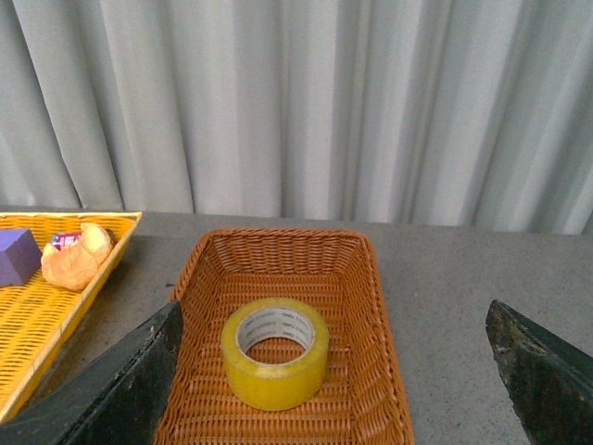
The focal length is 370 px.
Work out how far pixel (233, 72) is from the camera's viewpoint.

22.7 inches

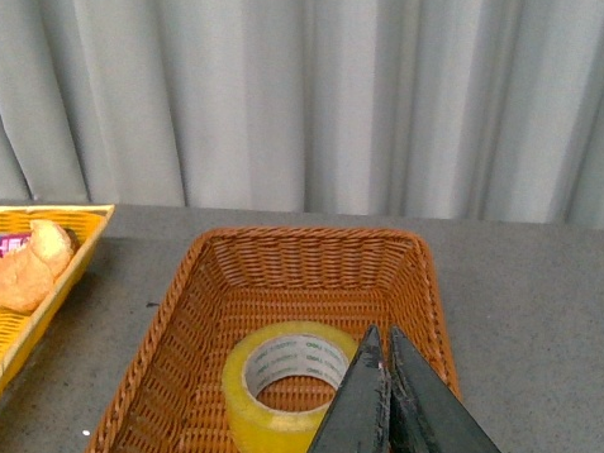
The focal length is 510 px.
Work out how far pixel (410, 328) is from the camera's viewpoint.

17.7 inches

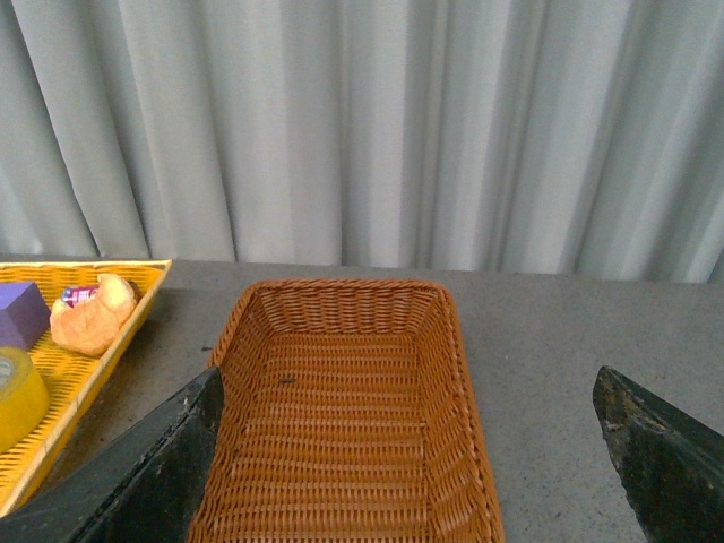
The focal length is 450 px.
Work out how far pixel (657, 437) is from the camera's viewpoint.

3.1 inches

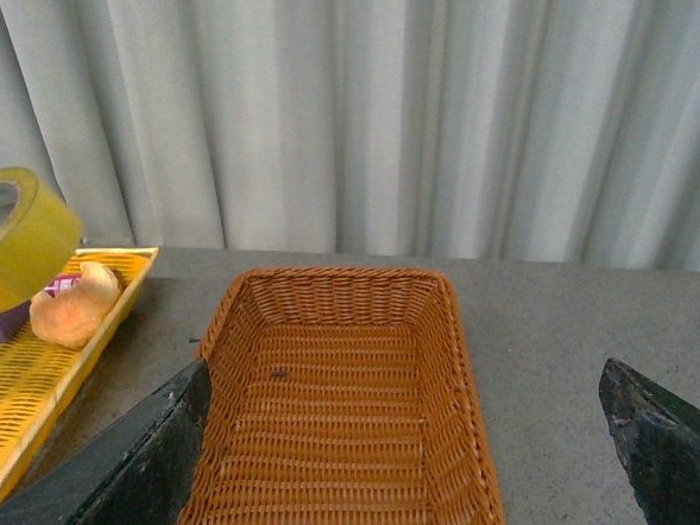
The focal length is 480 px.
Work out how far pixel (643, 238) is from the camera's viewpoint.

26.2 inches

